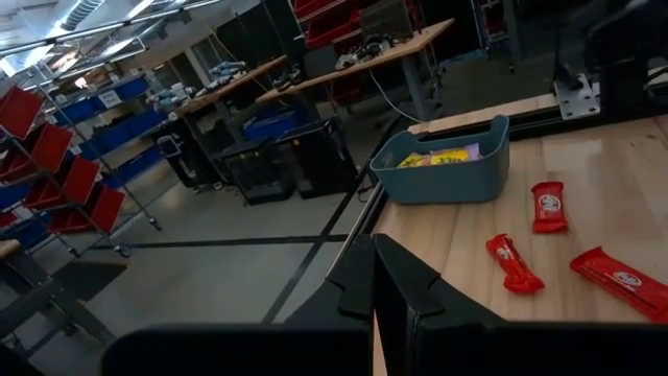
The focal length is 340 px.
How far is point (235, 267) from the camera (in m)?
2.30
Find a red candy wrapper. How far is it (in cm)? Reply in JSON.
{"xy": [622, 281], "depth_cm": 30.1}
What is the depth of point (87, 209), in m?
3.09
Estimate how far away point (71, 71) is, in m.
4.62
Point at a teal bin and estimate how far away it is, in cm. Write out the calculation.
Position in the image: (467, 182)
Edges: (378, 177), (508, 155)
Apparent span = sqrt((508 - 378)^2 + (177 - 155)^2) = 132 px
Physical span ≈ 19.2 cm
Distance = focal length * physical span / apparent span = 340 * 19.2 / 132 = 49.5 cm
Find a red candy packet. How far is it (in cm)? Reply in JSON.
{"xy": [550, 222], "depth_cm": 39.4}
